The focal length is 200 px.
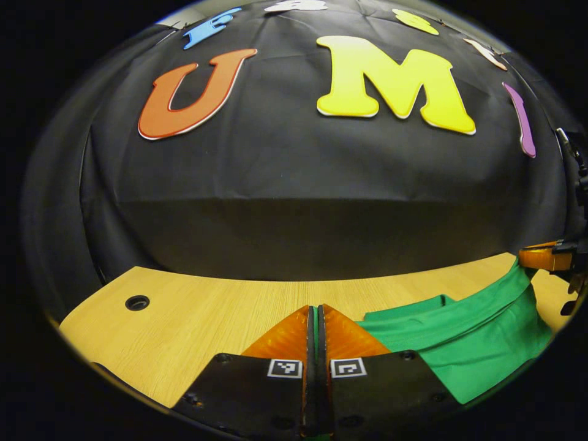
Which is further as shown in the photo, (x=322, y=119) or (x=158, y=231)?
(x=158, y=231)

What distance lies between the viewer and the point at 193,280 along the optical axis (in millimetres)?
335

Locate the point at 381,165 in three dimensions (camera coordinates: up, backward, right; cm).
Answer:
(10.1, -27.7, 13.6)

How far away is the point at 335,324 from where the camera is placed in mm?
107

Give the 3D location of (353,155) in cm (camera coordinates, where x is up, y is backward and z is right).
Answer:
(11.7, -28.1, 9.1)

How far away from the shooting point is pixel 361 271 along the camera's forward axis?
329mm

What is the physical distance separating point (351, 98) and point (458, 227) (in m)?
0.344

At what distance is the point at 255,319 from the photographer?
238 millimetres

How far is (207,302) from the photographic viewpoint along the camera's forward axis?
0.270 meters

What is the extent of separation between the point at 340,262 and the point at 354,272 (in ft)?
0.121

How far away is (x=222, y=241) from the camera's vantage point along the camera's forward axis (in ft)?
1.074

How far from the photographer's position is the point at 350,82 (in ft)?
0.860

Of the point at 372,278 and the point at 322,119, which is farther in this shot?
the point at 372,278

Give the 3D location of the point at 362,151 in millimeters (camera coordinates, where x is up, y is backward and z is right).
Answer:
(125, -278, 105)

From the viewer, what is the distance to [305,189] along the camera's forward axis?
29.3 centimetres

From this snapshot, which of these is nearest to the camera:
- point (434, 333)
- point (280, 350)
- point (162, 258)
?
point (280, 350)

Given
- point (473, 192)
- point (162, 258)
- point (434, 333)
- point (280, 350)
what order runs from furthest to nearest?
1. point (162, 258)
2. point (473, 192)
3. point (434, 333)
4. point (280, 350)

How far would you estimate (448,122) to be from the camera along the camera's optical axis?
24.1 cm

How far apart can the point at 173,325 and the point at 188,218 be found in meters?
0.208

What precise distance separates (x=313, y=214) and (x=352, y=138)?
15.2 cm

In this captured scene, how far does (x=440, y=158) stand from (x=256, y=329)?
16.72 inches

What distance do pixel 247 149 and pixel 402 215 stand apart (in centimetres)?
28.5

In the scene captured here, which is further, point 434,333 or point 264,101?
point 264,101
